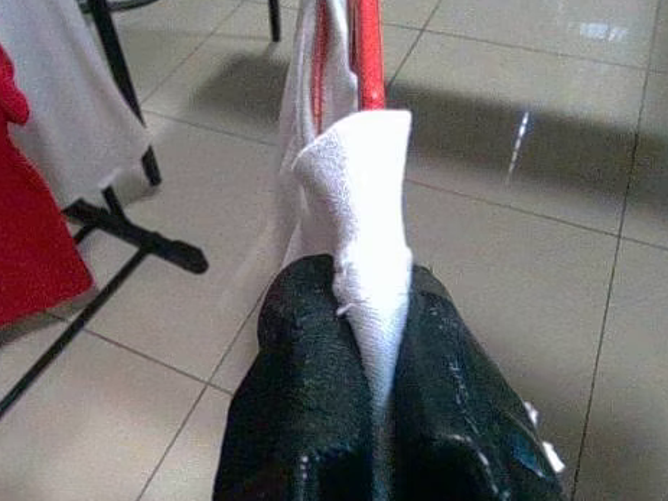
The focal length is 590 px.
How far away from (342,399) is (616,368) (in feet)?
3.303

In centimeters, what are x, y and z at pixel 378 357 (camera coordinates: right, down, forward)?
(0.5, 1.2, 6.8)

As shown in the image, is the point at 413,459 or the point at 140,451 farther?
the point at 140,451

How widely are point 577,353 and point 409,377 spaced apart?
98.1 cm

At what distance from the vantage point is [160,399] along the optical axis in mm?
912

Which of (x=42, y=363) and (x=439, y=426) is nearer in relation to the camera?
(x=439, y=426)

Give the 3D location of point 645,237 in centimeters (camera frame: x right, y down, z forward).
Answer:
(57.0, -2.4, 109.1)

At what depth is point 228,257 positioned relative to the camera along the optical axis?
106.0 cm

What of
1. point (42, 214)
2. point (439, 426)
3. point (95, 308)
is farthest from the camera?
point (95, 308)

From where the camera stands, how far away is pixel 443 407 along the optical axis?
0.061 m

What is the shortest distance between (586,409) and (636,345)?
0.153 metres

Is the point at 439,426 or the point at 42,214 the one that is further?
the point at 42,214

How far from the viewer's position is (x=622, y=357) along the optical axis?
0.959m

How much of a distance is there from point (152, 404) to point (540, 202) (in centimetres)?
79.1

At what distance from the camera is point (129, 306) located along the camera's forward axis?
39.84 inches

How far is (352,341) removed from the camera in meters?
0.068

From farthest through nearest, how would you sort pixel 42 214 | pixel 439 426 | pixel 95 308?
pixel 95 308 > pixel 42 214 > pixel 439 426

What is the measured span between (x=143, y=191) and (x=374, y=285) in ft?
3.843

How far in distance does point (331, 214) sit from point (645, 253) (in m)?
1.145

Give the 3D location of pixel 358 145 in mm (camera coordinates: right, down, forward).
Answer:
(3, -14, 75)

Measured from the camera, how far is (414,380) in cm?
6.4

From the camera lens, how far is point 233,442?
0.210 ft

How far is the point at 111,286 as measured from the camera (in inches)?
40.79
